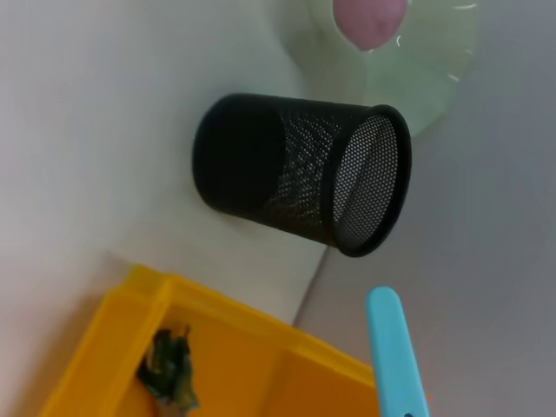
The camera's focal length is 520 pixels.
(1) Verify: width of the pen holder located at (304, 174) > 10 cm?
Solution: No.
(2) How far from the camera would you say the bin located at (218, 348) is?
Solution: Somewhere near 0.369 m.
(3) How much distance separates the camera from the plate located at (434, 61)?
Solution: It's about 0.443 m away.
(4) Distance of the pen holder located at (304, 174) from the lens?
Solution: Its depth is about 0.267 m.
